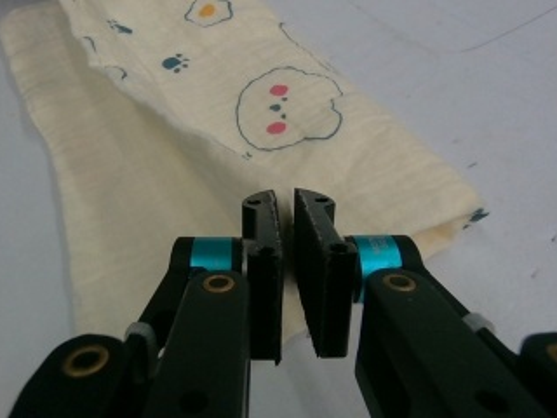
Query: Which one is closer up, point (x=376, y=124) or point (x=444, y=56)?
Result: point (x=376, y=124)
Query: Need depth of point (x=310, y=152) from the camera. (Unit: cm) Just the number.
Result: 17.2
Query: please estimate depth for point (x=166, y=141)
(Unit: cm) Just the number.
Result: 18.8
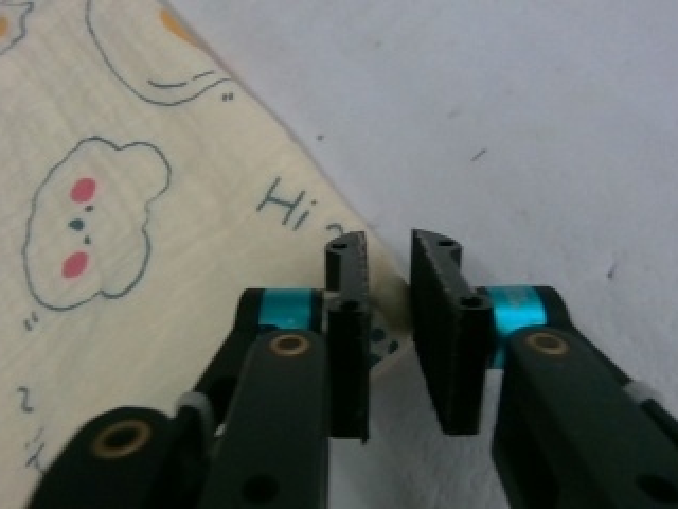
Query: Need depth of point (x=219, y=270) from the camera. (Unit: cm) Just the number.
Result: 12.4
Query: please estimate depth for point (x=369, y=202)
(Unit: cm) Just the number.
Result: 12.1
